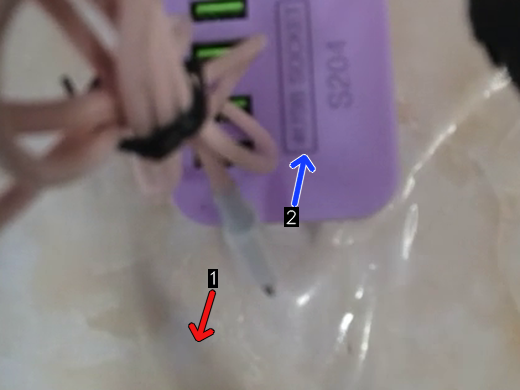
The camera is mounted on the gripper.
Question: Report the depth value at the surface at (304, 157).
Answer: 12.7 centimeters.

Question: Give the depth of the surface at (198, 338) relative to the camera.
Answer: The depth is 16.2 centimeters.

